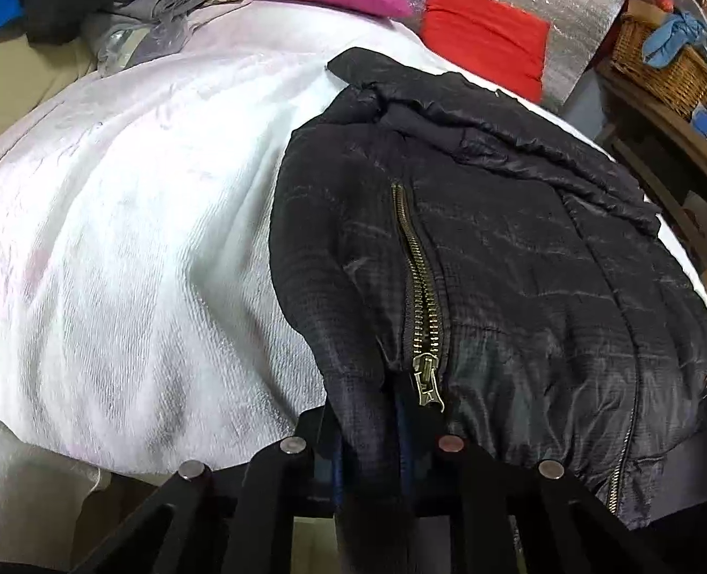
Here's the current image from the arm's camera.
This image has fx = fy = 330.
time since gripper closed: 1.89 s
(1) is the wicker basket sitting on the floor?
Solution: no, the basket is up on a wooden shelf or table, not on the floor.
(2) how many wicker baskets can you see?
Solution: there's one wicker basket.
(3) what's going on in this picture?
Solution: a gripper is at the sleeve of a dark jacket lying on a white towel-like cloth, with a wicker basket and some colourful fabric in the background.
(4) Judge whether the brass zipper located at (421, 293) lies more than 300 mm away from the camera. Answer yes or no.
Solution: no
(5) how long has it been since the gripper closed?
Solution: 1.89 s
